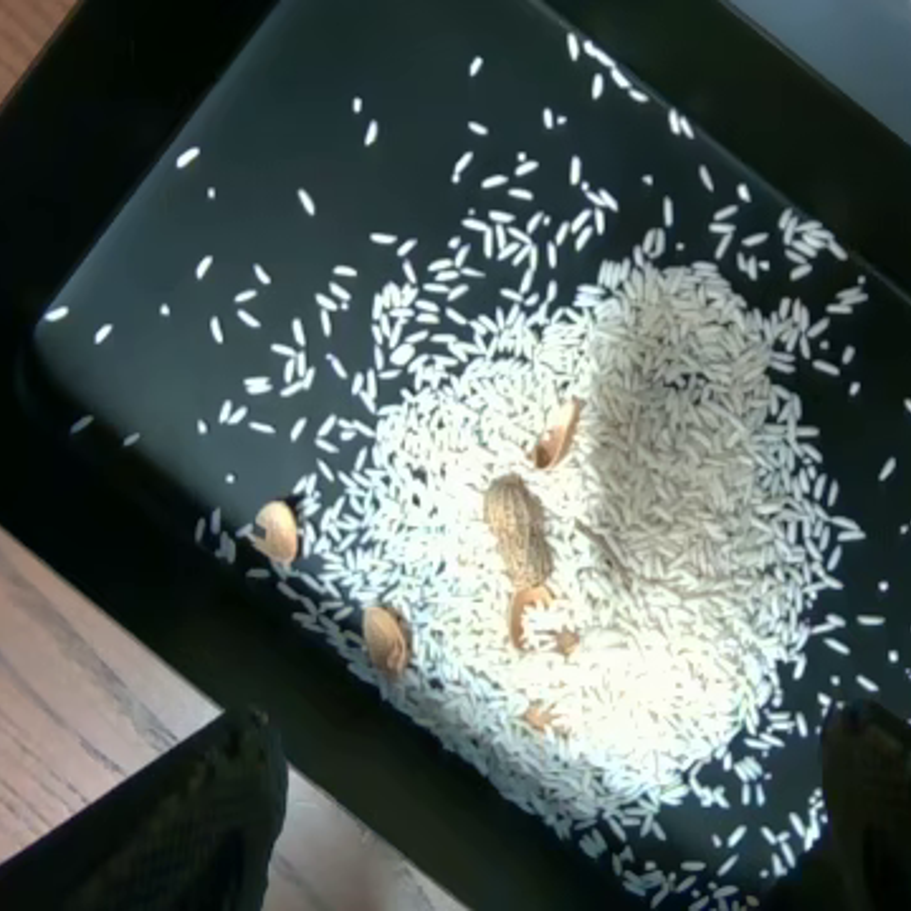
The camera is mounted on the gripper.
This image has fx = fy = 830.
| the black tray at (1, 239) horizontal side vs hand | Left |
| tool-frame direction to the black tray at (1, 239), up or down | Up |
